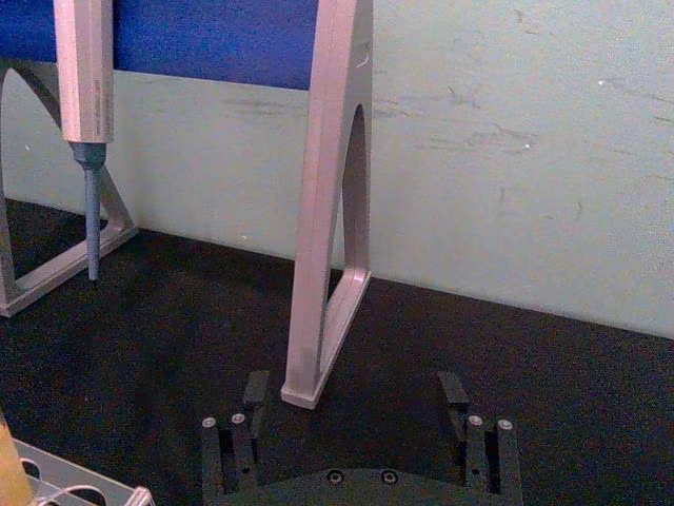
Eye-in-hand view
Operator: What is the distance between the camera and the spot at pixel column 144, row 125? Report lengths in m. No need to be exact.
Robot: about 0.43 metres
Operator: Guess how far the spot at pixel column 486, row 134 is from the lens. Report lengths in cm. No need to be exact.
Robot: about 34 centimetres
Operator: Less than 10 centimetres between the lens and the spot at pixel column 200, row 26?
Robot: nope
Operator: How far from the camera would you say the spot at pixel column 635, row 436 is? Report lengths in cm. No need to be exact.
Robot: about 28 centimetres
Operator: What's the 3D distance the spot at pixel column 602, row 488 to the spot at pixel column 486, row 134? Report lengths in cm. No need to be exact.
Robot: about 26 centimetres
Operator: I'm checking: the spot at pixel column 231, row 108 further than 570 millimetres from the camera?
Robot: nope
